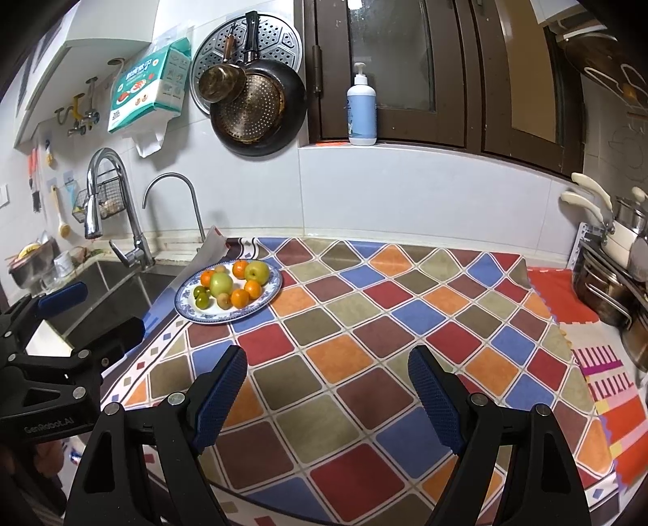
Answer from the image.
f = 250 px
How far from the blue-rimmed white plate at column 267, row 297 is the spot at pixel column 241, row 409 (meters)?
0.211 meters
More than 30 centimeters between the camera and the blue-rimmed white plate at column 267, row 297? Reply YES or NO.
YES
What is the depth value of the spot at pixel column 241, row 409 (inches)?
9.9 inches
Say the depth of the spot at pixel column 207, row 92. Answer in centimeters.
33.8 centimeters
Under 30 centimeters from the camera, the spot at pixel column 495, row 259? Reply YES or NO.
NO
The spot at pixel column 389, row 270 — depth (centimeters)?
51.1 centimeters
